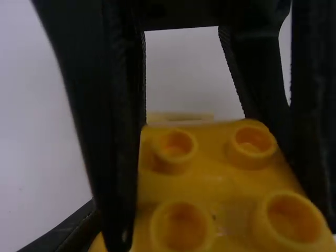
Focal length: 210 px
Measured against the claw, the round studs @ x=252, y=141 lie right.
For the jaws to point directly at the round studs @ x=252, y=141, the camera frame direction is up.
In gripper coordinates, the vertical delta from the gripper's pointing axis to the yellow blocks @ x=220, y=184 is 4cm up.
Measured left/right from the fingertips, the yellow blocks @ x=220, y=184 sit 1cm right.
